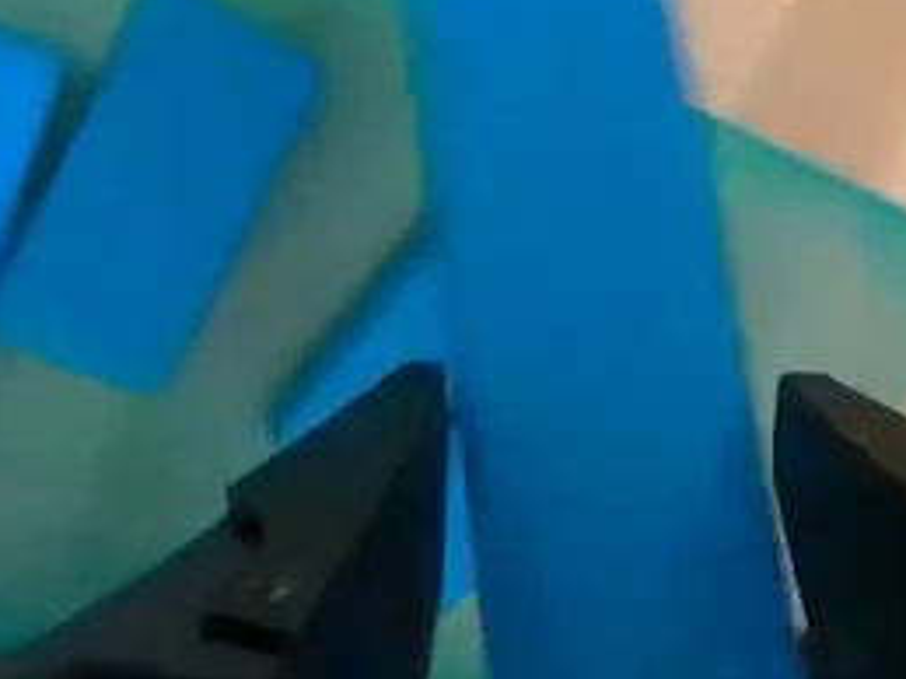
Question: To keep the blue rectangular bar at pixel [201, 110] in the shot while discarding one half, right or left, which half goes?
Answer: Right.

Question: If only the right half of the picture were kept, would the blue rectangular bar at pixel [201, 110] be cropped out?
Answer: Yes.

